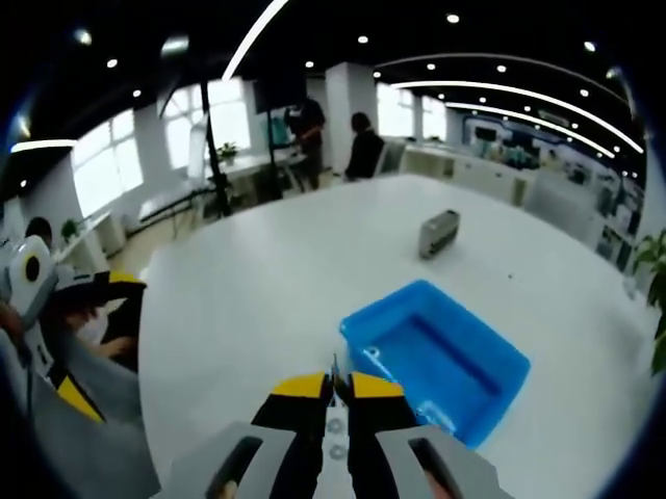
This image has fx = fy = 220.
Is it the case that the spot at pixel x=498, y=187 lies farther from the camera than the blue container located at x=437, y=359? Yes.
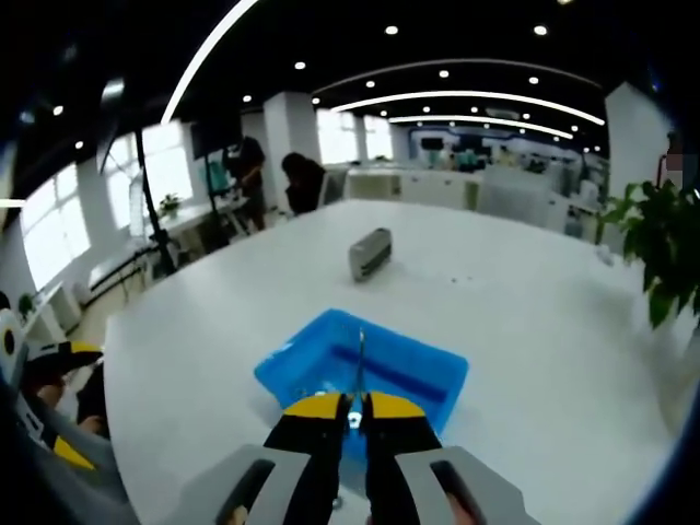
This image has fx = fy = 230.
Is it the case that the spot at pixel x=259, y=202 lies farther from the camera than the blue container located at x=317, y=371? Yes.
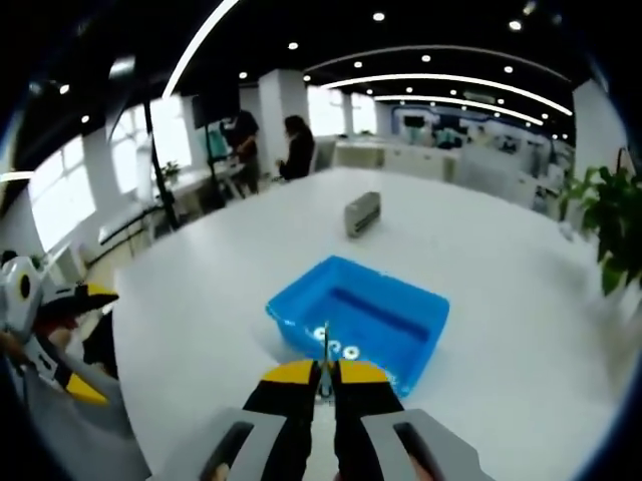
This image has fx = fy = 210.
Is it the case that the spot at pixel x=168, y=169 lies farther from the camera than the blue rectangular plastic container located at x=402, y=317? Yes.
